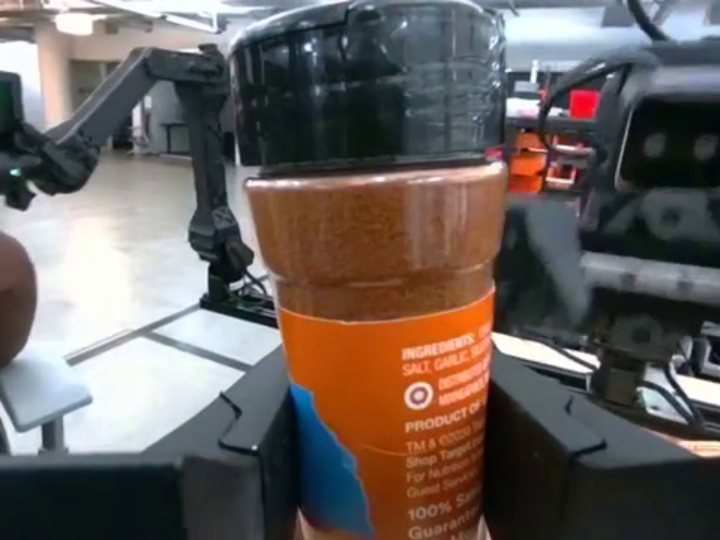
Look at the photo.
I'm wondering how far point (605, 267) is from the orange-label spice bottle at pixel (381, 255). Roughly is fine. roughly 19 cm
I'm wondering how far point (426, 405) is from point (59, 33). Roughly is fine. roughly 662 cm
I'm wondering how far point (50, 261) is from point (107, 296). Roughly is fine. roughly 86 cm
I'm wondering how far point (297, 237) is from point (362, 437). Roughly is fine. roughly 3 cm
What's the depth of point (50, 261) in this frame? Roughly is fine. 338 cm from the camera.
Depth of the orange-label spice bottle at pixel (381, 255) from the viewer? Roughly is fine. Depth: 7 cm.
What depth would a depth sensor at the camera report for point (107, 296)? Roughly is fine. The depth is 291 cm.
